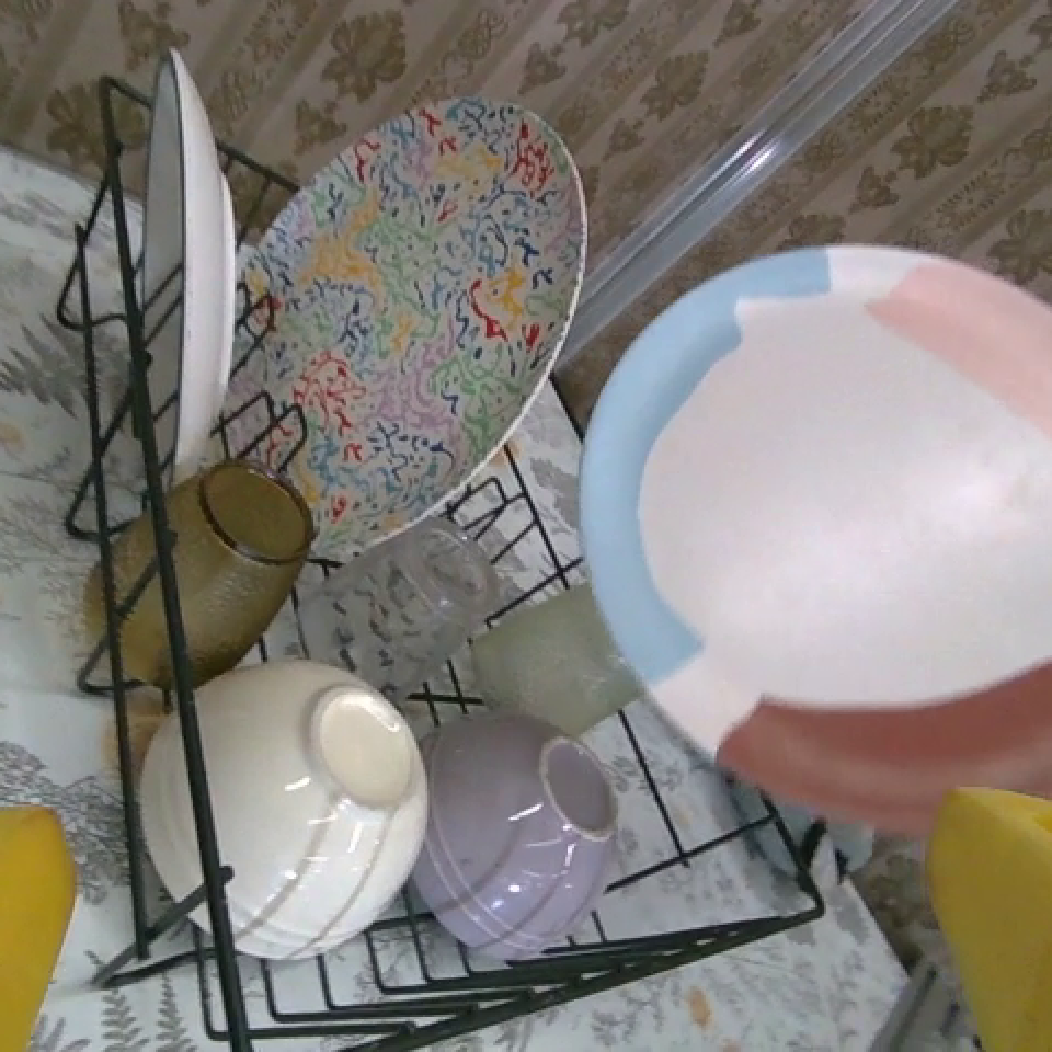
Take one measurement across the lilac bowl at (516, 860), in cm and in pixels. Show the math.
Physical size ≈ 10.5 cm
Opposite edges: (507, 959), (524, 716)
Size in pixels = sqrt((524 - 507)^2 + (959 - 716)^2) = 244 px
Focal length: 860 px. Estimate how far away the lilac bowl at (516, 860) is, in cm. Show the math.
Depth = focal length * physical size / size in pixels = 860 * 10.5 / 244 = 37.0 cm
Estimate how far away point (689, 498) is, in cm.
36.3
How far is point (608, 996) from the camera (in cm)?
45.3
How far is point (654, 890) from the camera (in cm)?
53.7
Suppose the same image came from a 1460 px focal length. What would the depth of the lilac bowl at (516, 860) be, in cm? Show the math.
Depth = focal length * physical size / size in pixels = 1460 * 10.5 / 244 = 62.8 cm
